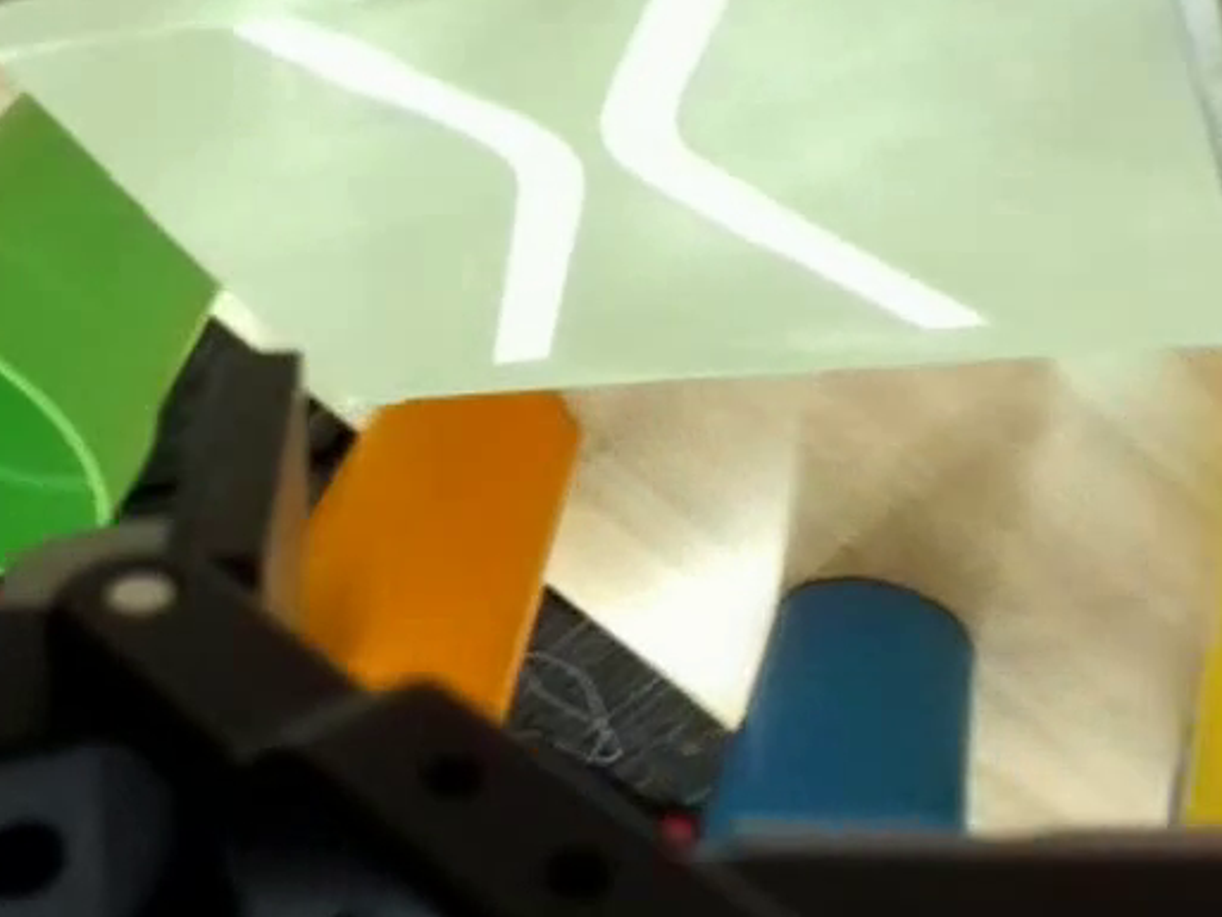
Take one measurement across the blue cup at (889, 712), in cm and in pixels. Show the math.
True span: about 6.6 cm
Edges: (746, 712), (970, 712)
Span in pixels = 970 - 746 = 224 px
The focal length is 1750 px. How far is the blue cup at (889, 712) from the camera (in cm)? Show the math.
Depth = focal length * true span / span in pixels = 1750 * 6.6 / 224 = 51.6 cm
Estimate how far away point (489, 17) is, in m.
0.218
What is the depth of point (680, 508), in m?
0.559
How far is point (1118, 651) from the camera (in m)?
0.536
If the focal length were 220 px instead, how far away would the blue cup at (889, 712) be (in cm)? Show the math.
Depth = focal length * true span / span in pixels = 220 * 6.6 / 224 = 6.5 cm
